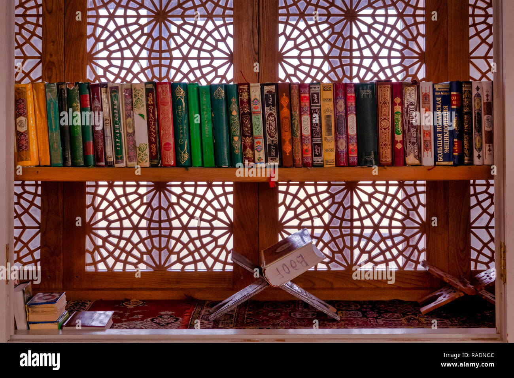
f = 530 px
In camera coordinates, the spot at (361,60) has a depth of 177.7 cm.
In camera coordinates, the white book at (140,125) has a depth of 152.3 cm.
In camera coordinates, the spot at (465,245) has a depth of 177.7 cm.
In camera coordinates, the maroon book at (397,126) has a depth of 153.1 cm.
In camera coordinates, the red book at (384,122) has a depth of 153.1 cm.
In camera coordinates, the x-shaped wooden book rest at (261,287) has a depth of 158.4 cm.
